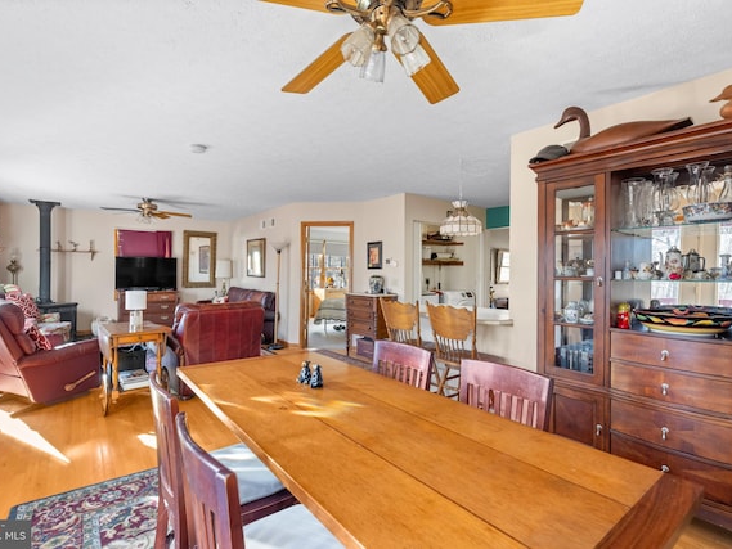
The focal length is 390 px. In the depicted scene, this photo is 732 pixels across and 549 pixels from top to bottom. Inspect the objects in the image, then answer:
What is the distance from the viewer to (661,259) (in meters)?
2.27

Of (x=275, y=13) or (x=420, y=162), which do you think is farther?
(x=420, y=162)

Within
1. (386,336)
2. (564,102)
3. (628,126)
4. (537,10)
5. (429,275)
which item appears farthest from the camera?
(429,275)

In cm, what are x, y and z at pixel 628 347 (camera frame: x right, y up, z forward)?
(141, -39, 214)

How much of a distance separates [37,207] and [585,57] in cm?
780

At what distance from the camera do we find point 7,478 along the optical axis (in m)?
2.27

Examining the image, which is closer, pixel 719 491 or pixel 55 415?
pixel 719 491

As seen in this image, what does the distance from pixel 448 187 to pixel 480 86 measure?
2.81 meters

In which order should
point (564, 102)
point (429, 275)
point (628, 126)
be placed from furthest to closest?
point (429, 275) → point (564, 102) → point (628, 126)

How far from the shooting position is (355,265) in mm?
6279

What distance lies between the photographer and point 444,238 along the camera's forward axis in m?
7.15

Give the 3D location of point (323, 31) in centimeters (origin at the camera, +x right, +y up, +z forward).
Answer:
(-20, 116, 186)

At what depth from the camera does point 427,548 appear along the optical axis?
2.38 ft

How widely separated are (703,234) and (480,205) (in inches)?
183

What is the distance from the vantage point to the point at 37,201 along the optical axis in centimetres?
598

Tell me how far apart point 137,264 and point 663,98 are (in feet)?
26.5

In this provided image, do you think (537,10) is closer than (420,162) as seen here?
Yes

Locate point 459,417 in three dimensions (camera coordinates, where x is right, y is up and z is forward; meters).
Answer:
(0.33, -0.50, 1.37)

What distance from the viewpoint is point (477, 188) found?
527cm

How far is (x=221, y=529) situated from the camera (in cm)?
71

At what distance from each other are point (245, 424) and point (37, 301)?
687cm

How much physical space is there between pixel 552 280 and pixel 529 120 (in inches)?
50.1

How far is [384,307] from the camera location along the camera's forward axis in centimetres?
370
